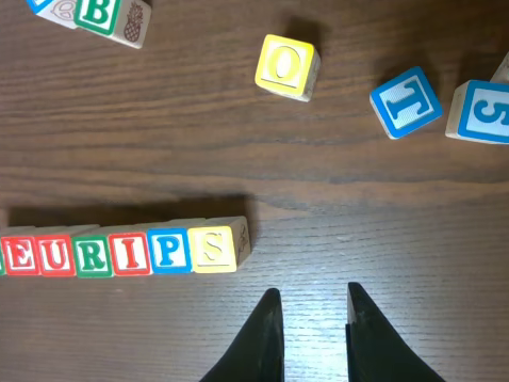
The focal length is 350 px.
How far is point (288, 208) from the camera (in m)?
0.241
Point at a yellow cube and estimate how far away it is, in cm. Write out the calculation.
Position in the image: (288, 68)
Edge pixels: (281, 95), (295, 40)
Apparent size = √((295 - 281)² + (95 - 40)²) = 57 px
True size ≈ 3.1 cm
Depth = focal length · true size / apparent size = 350 · 3.1 / 57 = 19.0 cm
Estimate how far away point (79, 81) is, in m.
0.257
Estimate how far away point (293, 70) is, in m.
0.198
